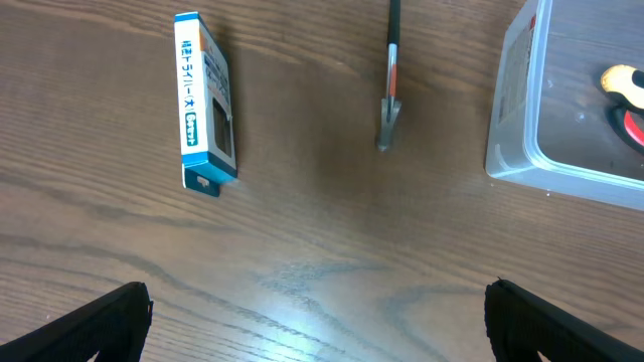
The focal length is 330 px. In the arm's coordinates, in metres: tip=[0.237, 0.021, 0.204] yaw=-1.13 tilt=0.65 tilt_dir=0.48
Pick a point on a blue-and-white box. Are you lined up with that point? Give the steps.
Blue-and-white box: at (208, 161)
Spot straight below the gripper: (329, 261)
Error right in the picture ≈ -0.091 m
Error up in the picture ≈ 0.076 m
Picture right, in the arm's axes = (cos(yaw), sin(yaw)) = (cos(-1.13), sin(-1.13)) = (0.427, -0.904)
Picture up, in the arm's axes = (-sin(yaw), cos(yaw)) = (0.904, 0.427)
Move = error right * picture right + error up * picture up = -0.091 * (0.427, -0.904) + 0.076 * (0.904, 0.427) = (0.030, 0.115) m
Goal = tip + move = (0.237, 0.021) + (0.030, 0.115) = (0.267, 0.136) m
Distance to move = sqrt(0.030^2 + 0.115^2) = 0.119 m
Lined up (within 0.02 m)? 0.119 >= 0.02, so no
